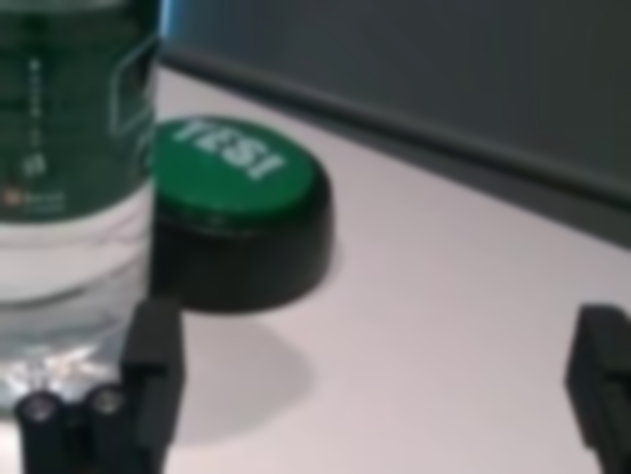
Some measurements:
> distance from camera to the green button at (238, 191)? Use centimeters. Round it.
30 centimeters
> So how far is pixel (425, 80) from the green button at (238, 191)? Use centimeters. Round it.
56 centimeters
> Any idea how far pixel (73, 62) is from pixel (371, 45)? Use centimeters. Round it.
67 centimeters
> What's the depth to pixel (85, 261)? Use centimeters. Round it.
23 centimeters
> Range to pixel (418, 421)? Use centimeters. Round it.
28 centimeters
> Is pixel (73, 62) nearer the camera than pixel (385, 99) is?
yes
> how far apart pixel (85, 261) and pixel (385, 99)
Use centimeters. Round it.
65 centimeters
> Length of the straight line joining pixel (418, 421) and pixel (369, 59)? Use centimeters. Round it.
61 centimeters
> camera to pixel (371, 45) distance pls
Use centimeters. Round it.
85 centimeters
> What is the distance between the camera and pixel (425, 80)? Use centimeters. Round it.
83 centimeters
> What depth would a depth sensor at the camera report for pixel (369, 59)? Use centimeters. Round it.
85 centimeters
